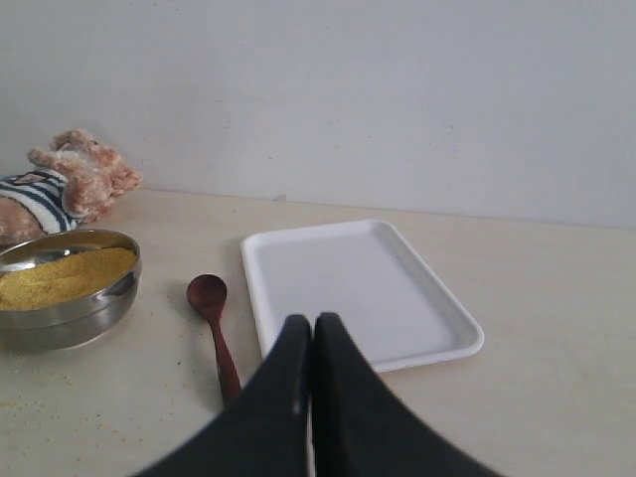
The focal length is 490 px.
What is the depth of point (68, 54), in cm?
70.5
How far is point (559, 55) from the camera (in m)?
0.568
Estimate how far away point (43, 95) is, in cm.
74.7
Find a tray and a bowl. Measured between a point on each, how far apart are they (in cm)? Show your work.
Tray: pixel (356, 270), depth ≈ 56.0 cm
Bowl: pixel (72, 323), depth ≈ 40.6 cm
Difference across the image ≈ 24.8 cm
Depth difference = 56.0 - 40.6 = 15.4 cm
Straight-line distance = √(difference across the image² + depth difference²) = √(24.8² + 15.4²) = 29.2 cm
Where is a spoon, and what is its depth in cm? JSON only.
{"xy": [206, 292], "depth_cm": 50.1}
